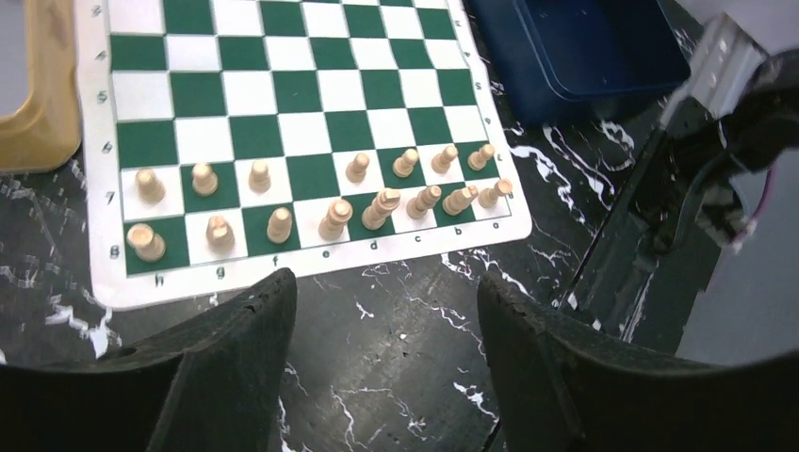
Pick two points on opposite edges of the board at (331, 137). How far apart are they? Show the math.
Physical span ≈ 33.3 cm
Endpoints: (85, 155), (502, 126)
Span in pixels = sqrt((502 - 85)^2 + (155 - 126)^2) = 418 px
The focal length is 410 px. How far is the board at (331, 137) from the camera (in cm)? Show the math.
Distance from the camera = focal length * physical span / span in pixels = 410 * 33.3 / 418 = 32.7 cm
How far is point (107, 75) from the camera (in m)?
0.287
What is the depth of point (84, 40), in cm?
28.8
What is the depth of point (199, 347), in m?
0.078
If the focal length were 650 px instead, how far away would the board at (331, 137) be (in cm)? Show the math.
Distance from the camera = focal length * physical span / span in pixels = 650 * 33.3 / 418 = 51.8 cm
